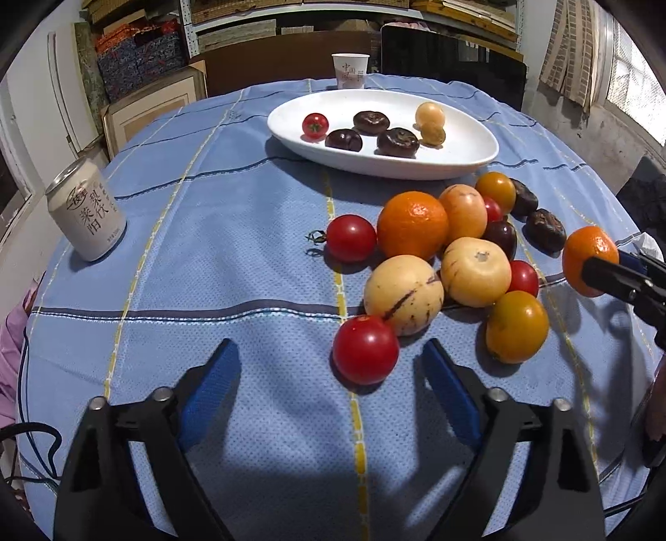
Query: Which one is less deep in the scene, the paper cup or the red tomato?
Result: The red tomato.
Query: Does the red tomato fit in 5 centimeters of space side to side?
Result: Yep.
